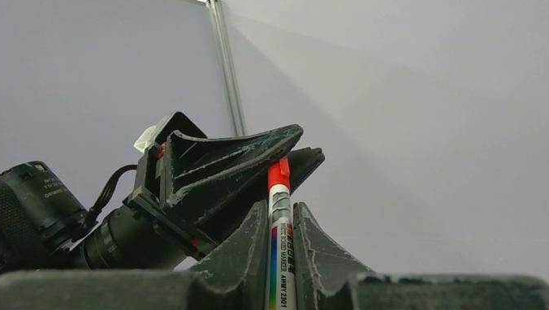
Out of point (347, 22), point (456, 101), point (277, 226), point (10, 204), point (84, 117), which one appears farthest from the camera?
point (347, 22)

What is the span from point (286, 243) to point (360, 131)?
2.394 feet

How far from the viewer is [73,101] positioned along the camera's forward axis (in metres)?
0.724

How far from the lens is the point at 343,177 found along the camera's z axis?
0.854 metres

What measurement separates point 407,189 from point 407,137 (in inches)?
4.50

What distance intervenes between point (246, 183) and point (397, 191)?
65.2cm

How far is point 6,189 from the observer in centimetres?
22.7

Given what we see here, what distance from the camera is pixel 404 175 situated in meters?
0.760

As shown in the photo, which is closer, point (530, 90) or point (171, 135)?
point (171, 135)

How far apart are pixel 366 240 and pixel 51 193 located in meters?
0.728

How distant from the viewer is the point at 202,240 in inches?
8.01

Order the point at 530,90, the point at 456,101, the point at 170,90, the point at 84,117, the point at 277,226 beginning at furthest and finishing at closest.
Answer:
1. the point at 170,90
2. the point at 84,117
3. the point at 456,101
4. the point at 530,90
5. the point at 277,226

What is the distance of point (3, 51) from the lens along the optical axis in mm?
658

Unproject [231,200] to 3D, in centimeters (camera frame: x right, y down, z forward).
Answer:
(-2.4, 2.6, 19.7)

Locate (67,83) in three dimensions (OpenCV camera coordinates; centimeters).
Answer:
(-41.8, -14.5, 72.5)

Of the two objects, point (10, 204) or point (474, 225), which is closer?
point (10, 204)

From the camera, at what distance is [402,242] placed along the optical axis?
0.781m

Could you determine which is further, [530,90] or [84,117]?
[84,117]

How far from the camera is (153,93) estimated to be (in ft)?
2.814

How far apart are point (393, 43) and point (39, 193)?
27.83 inches

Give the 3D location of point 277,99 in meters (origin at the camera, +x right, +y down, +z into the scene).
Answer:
(0.009, -0.149, 0.953)

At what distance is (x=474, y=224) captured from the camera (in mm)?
683
